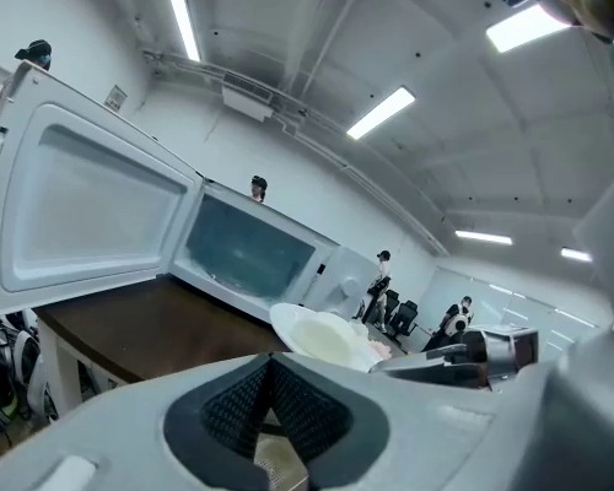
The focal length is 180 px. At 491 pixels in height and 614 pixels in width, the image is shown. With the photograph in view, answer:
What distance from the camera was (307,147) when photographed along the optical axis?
3.622 m

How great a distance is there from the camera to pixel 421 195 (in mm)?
4060

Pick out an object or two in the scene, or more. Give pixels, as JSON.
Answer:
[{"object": "open door", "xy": [81, 216]}, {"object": "dish", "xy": [319, 336]}]

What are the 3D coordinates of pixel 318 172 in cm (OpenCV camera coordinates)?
(26.1, -149.4, 374.0)

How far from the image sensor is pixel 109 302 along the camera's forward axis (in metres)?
0.182

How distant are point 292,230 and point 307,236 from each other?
3.6cm

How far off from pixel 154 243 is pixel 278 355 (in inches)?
13.91

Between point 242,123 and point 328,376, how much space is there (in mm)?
4231

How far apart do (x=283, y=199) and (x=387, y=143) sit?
7.837 ft

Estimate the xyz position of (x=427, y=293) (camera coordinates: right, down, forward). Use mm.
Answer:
(3368, 1257, 4699)

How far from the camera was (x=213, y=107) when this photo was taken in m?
3.030

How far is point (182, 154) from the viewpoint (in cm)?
296.3

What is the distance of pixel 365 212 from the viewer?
4.108m

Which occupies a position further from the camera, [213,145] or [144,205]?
[213,145]

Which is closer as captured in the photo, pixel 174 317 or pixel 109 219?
pixel 109 219

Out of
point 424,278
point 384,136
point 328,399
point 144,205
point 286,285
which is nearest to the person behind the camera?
point 328,399

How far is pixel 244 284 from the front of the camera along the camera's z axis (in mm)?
432

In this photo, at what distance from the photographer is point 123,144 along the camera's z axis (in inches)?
5.85
